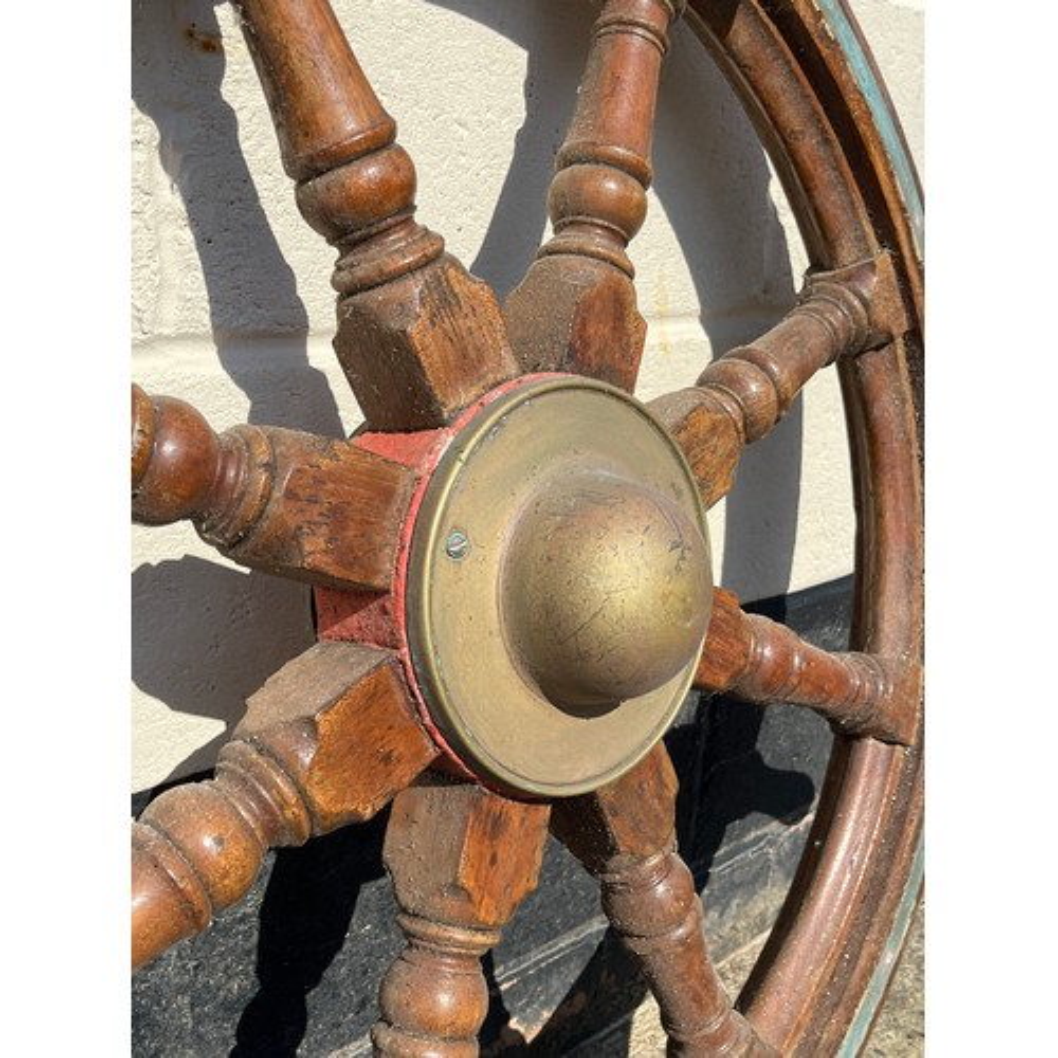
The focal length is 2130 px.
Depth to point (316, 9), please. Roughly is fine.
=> about 0.98 metres
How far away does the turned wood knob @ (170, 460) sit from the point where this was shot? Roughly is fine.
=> about 0.91 metres
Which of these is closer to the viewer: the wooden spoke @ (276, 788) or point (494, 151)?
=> the wooden spoke @ (276, 788)
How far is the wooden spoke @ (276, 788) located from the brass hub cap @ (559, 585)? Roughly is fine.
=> about 0.16 metres
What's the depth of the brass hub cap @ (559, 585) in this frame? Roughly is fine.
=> about 0.98 metres
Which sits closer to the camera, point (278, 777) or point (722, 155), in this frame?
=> point (278, 777)
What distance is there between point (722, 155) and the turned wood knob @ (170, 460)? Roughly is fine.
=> about 0.62 metres
